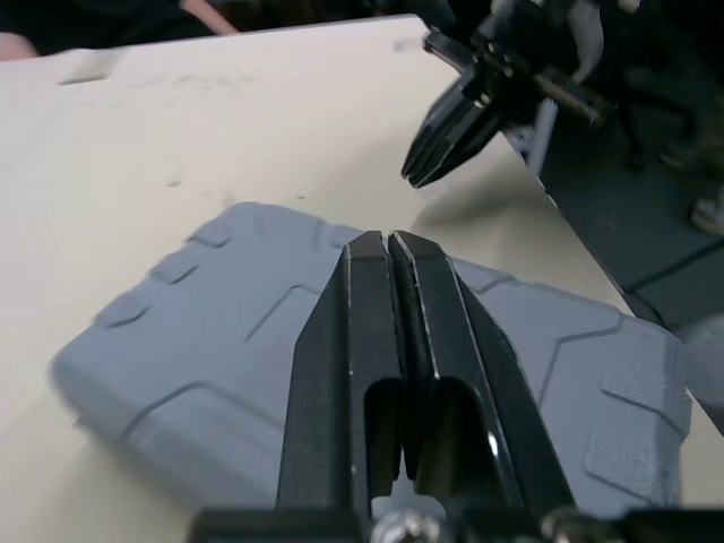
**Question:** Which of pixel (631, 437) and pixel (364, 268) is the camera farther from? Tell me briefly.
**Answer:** Looks like pixel (631, 437).

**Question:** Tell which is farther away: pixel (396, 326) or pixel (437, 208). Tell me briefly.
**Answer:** It's pixel (437, 208).

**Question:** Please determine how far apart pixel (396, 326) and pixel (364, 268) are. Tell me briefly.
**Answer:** Around 13 mm, point to point.

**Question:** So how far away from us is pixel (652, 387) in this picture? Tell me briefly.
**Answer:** 123 mm from the camera.

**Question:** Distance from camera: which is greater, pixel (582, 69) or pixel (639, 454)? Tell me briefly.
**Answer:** Pixel (582, 69) is further away.

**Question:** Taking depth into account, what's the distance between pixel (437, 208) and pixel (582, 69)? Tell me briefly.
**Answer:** Straight line: 117 mm.

